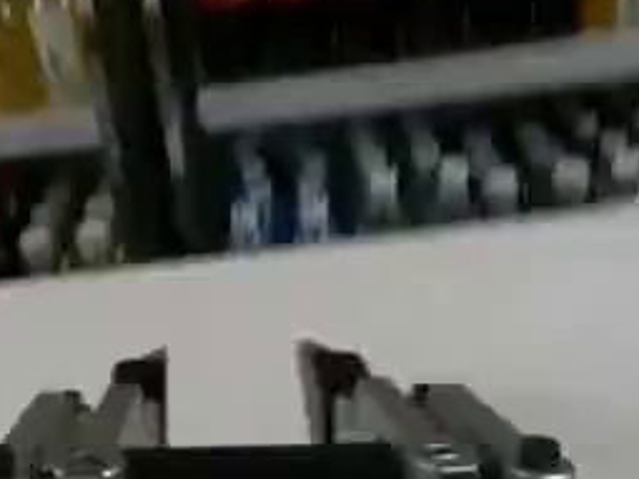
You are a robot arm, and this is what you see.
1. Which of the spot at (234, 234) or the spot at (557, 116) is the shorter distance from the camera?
I'd say the spot at (234, 234).
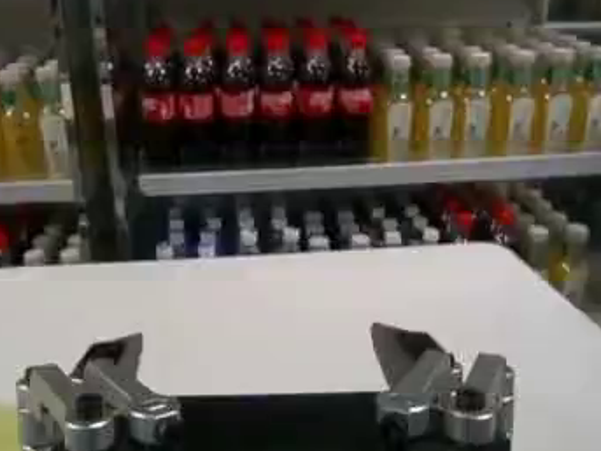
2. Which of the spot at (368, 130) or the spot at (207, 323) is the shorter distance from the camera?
I'd say the spot at (207, 323).
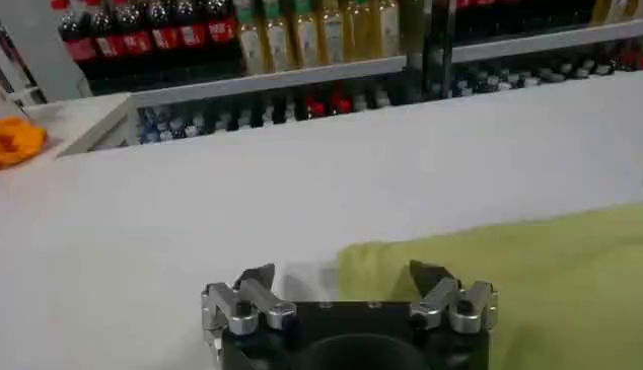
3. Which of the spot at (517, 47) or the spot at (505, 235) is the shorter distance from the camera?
I'd say the spot at (505, 235).
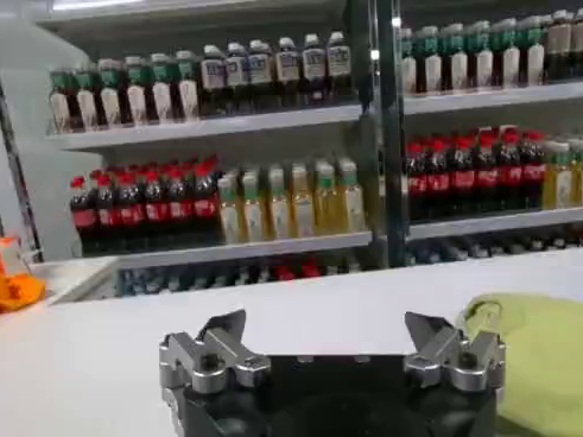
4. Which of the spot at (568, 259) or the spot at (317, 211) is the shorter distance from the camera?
I'd say the spot at (568, 259).
